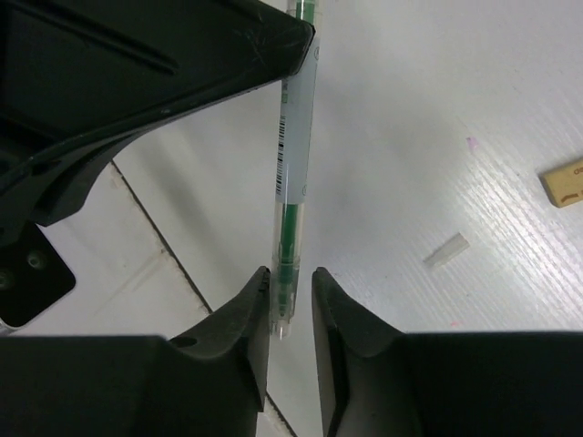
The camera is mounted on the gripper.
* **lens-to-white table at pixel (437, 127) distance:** 244 mm
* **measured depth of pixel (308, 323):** 302 mm
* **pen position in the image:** (296, 137)
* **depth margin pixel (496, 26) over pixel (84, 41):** 132 mm
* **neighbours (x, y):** neighbours not visible
